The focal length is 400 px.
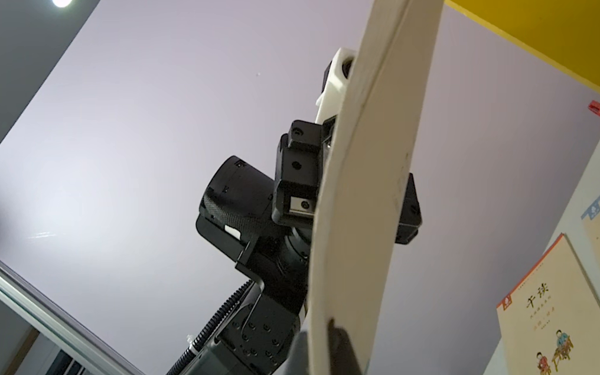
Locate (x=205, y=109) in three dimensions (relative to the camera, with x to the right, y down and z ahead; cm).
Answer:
(-18.3, -14.4, 76.5)

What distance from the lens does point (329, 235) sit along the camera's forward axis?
0.292 feet

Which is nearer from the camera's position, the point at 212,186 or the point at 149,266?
the point at 212,186

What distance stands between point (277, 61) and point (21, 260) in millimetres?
605

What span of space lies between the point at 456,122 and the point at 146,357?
0.689 m

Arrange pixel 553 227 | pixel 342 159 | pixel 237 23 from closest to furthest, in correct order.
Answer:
1. pixel 342 159
2. pixel 553 227
3. pixel 237 23

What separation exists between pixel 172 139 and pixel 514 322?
0.651 metres

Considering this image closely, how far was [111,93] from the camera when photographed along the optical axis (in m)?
0.785

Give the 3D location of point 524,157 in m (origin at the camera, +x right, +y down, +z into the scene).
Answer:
(0.395, -0.051, 0.681)

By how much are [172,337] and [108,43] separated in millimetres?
543

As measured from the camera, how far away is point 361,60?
9.0 cm

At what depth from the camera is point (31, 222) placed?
80.6cm

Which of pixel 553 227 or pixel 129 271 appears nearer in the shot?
pixel 553 227

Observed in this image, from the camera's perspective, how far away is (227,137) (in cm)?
76.2

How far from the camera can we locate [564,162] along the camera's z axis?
67.2 cm

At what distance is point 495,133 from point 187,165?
57.1cm

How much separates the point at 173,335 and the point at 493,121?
684 millimetres

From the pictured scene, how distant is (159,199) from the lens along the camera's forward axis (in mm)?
777

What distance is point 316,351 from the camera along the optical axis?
83mm

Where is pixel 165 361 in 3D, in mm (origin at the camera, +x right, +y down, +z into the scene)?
(-241, 286, 778)

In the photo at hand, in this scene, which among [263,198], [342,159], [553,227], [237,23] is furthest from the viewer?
[237,23]

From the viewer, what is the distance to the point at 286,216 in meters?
0.292
